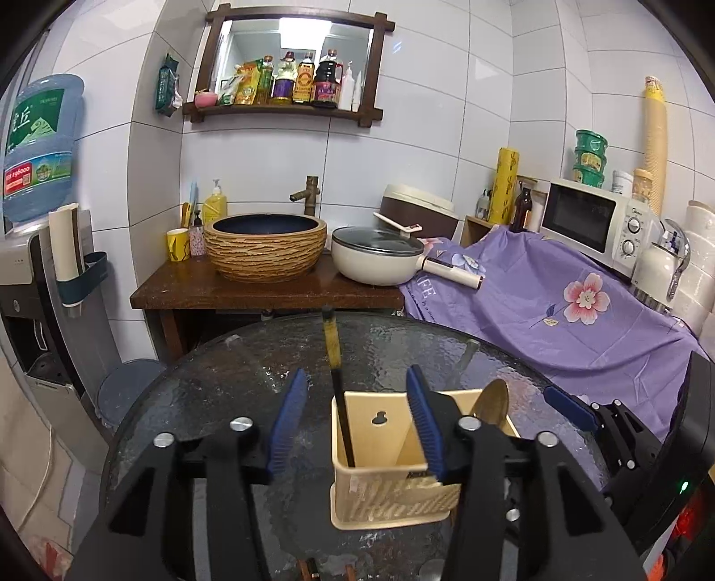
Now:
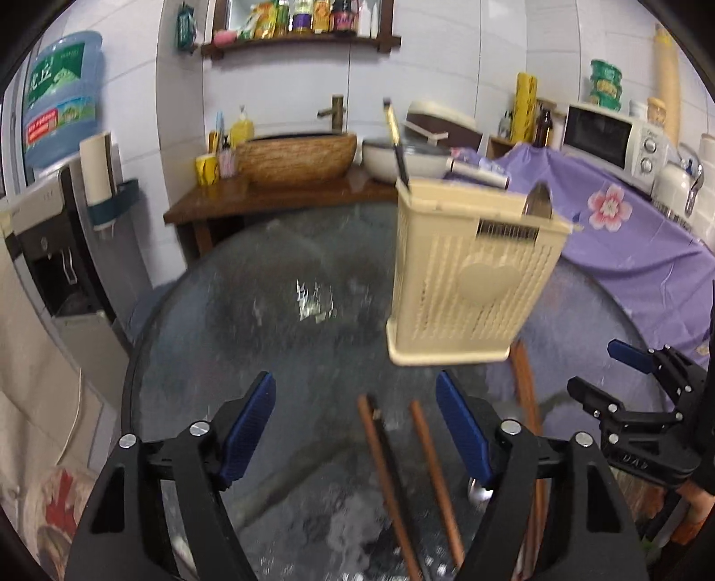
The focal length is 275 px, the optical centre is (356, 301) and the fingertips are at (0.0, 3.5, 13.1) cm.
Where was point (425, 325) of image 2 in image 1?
[362, 513]
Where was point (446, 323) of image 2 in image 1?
[382, 511]
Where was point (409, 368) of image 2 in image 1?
[351, 532]
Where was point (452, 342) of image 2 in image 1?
[390, 518]
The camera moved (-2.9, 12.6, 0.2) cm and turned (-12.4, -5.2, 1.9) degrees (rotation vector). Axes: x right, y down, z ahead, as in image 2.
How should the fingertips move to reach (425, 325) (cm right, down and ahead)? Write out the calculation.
Match in image 1: (362, 513)
Lens distortion: too large to triangulate
Depth ≈ 23.0 cm
Right of the camera ≈ 5.9 cm
Down from the camera ≈ 2.1 cm
From the fingertips = (right, down, depth) - fingertips = (5.9, 2.1, 23.0) - (0.0, 3.5, 13.1) = (5.9, -1.4, 9.9) cm
Between the fingers? no
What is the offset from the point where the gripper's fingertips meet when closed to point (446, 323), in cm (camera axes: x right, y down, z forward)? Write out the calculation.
Match in image 1: (382, 511)
Lens distortion: too large to triangulate
Depth ≈ 22.7 cm
Right of the camera ≈ 7.7 cm
Down from the camera ≈ 1.9 cm
From the fingertips = (right, down, depth) - fingertips = (7.7, 1.9, 22.7) - (0.0, 3.5, 13.1) = (7.7, -1.6, 9.6) cm
Between the fingers? no
